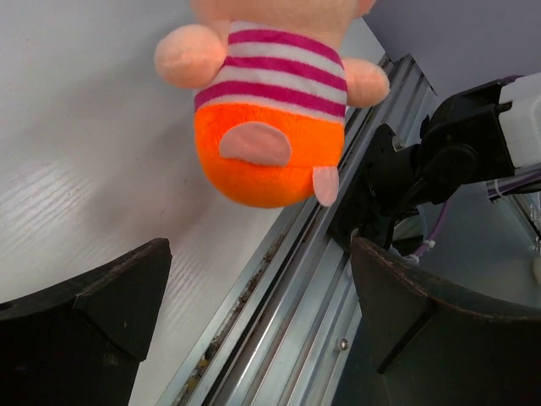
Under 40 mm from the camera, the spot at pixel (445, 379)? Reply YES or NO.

NO

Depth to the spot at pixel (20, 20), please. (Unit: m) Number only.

0.205

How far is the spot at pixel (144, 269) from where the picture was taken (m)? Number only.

0.122

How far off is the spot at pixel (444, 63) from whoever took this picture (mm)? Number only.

538

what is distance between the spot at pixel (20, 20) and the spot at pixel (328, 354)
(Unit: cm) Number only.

32.9

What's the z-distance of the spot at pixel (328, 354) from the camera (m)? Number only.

0.285

